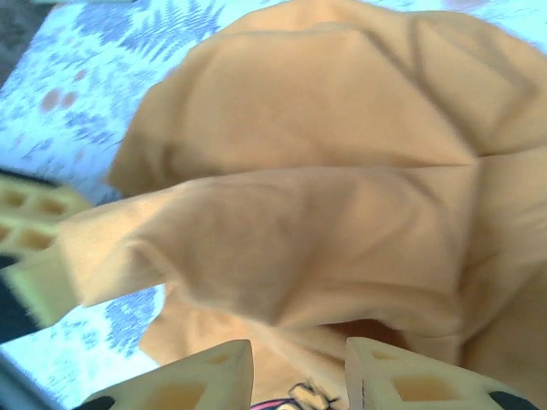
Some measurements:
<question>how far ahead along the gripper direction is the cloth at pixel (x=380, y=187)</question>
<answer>0.058 m</answer>
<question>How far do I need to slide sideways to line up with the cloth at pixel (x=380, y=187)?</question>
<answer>0.032 m to the right</answer>
